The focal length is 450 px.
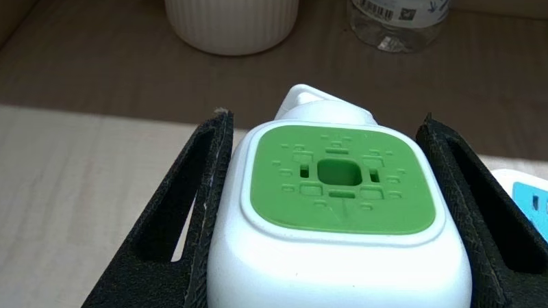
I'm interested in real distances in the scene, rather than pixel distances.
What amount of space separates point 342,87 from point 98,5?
184 mm

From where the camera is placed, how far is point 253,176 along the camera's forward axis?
0.085 metres

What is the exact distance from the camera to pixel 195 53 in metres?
0.295

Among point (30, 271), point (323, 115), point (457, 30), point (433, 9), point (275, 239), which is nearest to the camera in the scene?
point (275, 239)

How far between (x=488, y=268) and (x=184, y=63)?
0.244 m

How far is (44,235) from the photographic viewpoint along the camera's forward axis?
21.3cm

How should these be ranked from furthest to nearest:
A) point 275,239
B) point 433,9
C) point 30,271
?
point 433,9
point 30,271
point 275,239

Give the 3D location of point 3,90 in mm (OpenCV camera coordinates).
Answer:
(-159, -38, 266)

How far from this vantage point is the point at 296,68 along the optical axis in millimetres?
291

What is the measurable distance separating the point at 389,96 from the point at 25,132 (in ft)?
0.697

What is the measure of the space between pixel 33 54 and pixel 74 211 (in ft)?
0.408

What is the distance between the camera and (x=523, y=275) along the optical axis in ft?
0.251

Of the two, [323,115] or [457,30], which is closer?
[323,115]

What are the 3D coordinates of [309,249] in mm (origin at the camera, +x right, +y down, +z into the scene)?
(6, 16, 74)

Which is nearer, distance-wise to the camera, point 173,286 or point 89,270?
point 173,286

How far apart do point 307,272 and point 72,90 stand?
0.787ft

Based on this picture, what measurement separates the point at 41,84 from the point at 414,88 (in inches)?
9.03

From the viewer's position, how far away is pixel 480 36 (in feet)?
1.057

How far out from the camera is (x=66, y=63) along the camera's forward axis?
11.15 inches

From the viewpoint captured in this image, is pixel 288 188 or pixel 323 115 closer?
pixel 288 188

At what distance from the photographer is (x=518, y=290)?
0.074 metres

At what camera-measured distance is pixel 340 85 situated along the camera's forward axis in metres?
0.283

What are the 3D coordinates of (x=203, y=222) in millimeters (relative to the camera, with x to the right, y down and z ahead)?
(-14, 14, 89)
